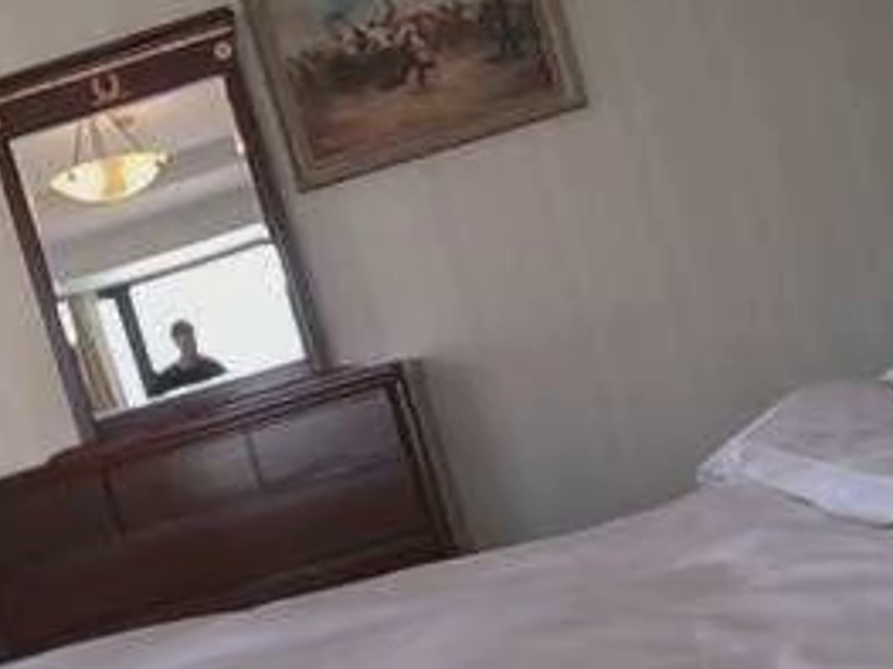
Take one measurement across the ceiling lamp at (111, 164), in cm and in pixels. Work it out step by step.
Real size ~ 21.4 cm
Edge pixels: (92, 204), (128, 131)
Apparent size = sqrt((128 - 92)**2 + (204 - 131)**2) = 81 px
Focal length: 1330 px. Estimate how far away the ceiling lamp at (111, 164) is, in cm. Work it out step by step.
Depth = focal length * real size / apparent size = 1330 * 21.4 / 81 = 351.4 cm
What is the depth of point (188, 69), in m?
3.447
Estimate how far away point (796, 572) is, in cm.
101.1
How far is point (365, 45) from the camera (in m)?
3.472
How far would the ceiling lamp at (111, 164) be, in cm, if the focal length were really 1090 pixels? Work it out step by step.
Depth = focal length * real size / apparent size = 1090 * 21.4 / 81 = 288.0 cm
